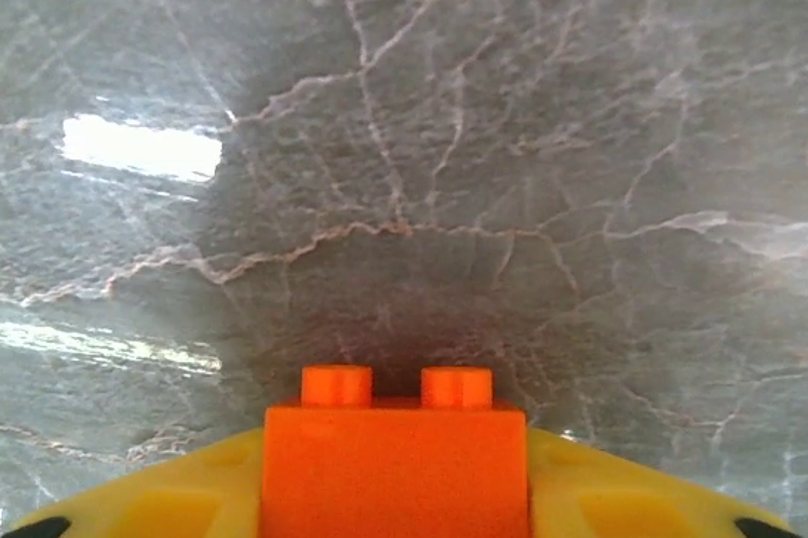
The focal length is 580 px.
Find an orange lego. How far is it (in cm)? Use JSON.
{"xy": [394, 497], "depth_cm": 6.8}
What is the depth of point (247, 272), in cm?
7.6
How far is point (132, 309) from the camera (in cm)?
8.1
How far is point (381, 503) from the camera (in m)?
0.068
